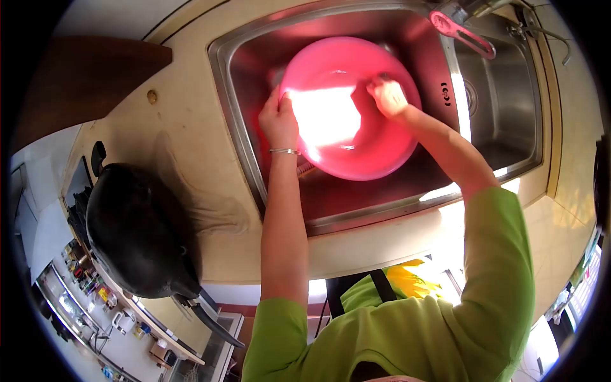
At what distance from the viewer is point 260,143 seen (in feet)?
1.114

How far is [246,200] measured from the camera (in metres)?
0.304

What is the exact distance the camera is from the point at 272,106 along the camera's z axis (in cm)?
29.9

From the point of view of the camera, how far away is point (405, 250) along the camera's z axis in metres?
0.318

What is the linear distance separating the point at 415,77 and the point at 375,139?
174 mm

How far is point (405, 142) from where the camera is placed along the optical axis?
40.3cm

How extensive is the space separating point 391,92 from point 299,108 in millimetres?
198

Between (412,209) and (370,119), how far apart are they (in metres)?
0.226

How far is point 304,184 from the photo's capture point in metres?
0.470

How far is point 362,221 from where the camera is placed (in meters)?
0.324

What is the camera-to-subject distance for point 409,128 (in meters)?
0.325

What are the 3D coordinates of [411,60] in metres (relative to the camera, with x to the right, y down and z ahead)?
(0.219, -0.268, 0.318)

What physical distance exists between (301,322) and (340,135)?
37.0 centimetres

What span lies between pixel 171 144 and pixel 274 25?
0.264 meters

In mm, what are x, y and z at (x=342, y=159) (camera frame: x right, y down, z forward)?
(63, -50, 379)

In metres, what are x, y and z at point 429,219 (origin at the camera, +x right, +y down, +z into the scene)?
(0.207, 0.060, 0.292)

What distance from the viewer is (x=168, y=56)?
212 millimetres
